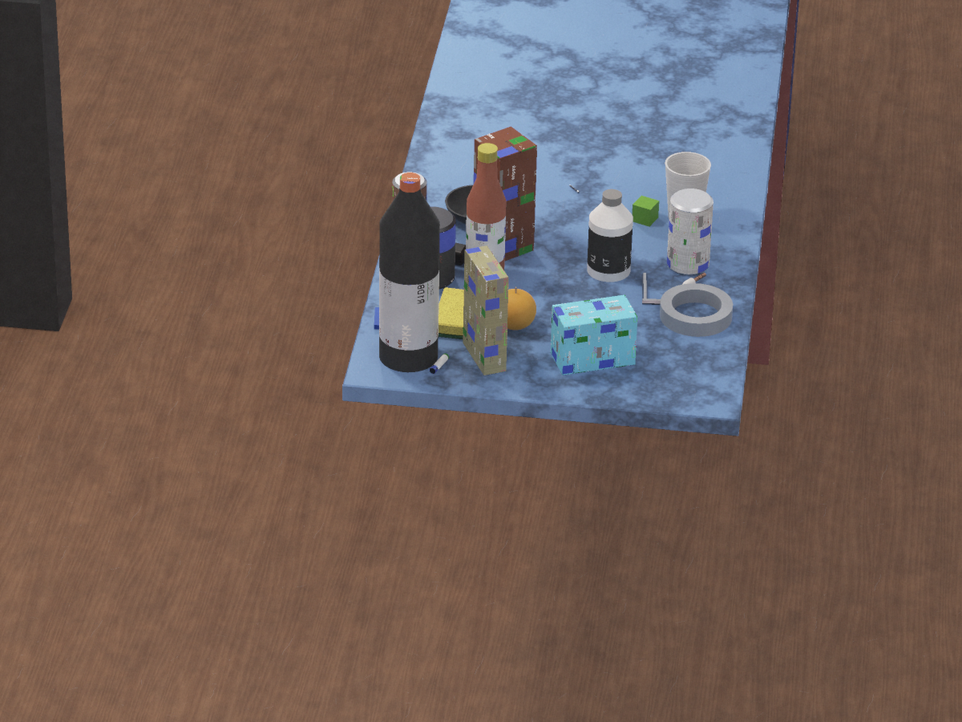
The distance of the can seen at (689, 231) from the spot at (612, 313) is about 0.3 meters.
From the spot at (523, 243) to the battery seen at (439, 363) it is 0.3 meters.
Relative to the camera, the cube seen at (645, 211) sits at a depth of 5.6 meters.
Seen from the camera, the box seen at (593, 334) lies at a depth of 5.3 meters.
